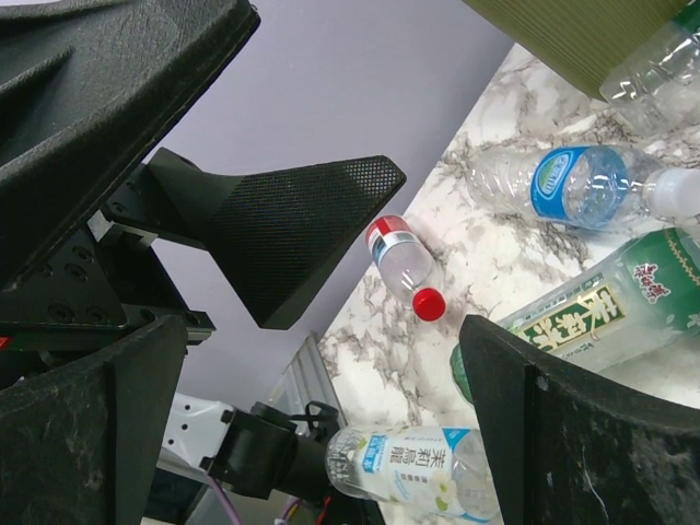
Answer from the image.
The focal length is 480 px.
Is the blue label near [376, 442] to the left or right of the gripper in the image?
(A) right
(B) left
A
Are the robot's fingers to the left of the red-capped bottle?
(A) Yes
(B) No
A
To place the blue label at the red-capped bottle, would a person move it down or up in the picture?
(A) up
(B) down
A
